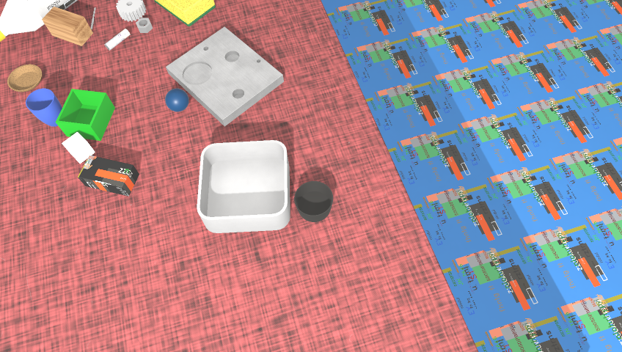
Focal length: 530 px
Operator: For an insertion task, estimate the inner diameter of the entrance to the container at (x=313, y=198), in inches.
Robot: 2.2 inches
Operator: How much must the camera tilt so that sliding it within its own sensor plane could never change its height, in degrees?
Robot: 29 degrees
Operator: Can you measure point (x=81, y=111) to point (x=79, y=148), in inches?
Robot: 4.0 inches
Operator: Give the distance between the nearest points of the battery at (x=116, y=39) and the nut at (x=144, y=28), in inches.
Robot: 0.7 inches
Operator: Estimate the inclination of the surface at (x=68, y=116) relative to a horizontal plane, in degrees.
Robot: 90 degrees
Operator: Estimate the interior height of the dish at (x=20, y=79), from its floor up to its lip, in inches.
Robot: 0.4 inches
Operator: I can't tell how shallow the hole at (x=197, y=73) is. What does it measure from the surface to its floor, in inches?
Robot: 0.2 inches
